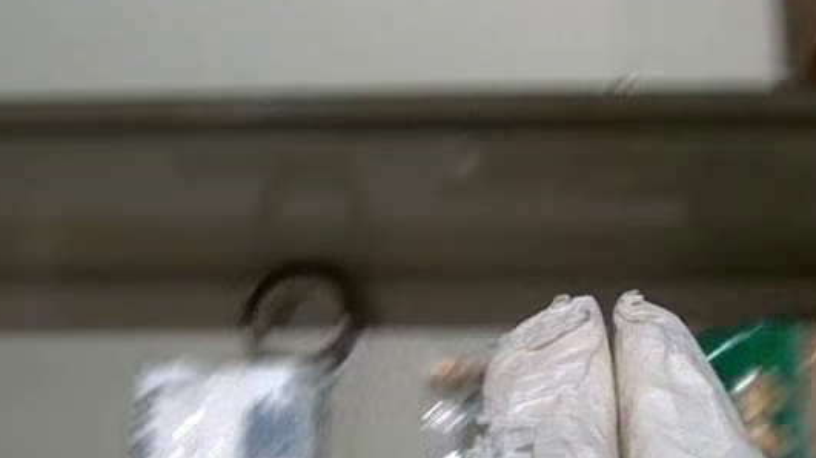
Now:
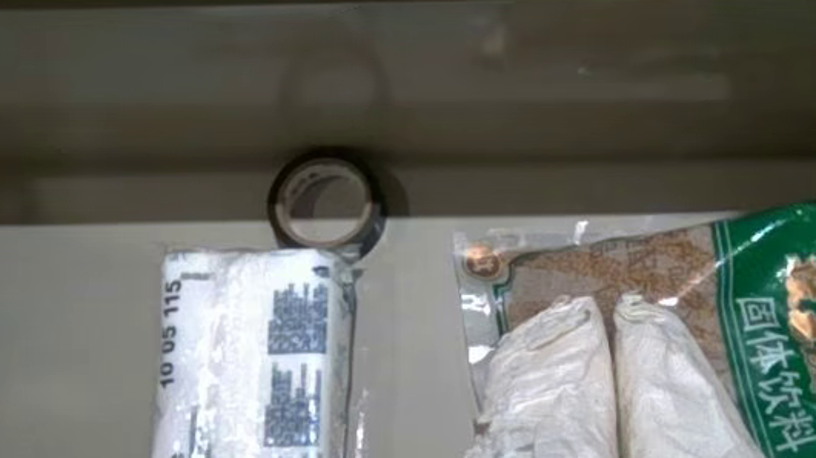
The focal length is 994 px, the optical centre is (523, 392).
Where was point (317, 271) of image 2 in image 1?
[292, 381]
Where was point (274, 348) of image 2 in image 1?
[249, 455]
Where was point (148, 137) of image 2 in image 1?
[128, 253]
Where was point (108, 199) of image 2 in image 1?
[85, 311]
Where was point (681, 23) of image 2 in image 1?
[640, 156]
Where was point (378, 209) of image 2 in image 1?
[353, 321]
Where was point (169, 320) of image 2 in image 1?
[143, 430]
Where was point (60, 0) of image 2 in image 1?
[54, 127]
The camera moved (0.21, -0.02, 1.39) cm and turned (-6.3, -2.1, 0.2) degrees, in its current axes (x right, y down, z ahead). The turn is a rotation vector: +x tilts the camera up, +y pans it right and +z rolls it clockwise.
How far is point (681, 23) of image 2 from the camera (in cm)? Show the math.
In image 1: (640, 156)
Lens distortion: small
Corrected for the turn = (640, 156) rotated by (6.3, 2.1, -0.2) degrees = (681, 35)
Parallax in y = 35 - 23 = 12 px
Pixels from centre = 35 - 392 = -357 px
Depth = (focal length * move down - pixels from centre * move ahead) / parallax = (994 * (-0.02) - (-357) * 1.39) / 12 = (-19.88 - (-496.23)) / 12 = 476.35 / 12 = 39.7 cm
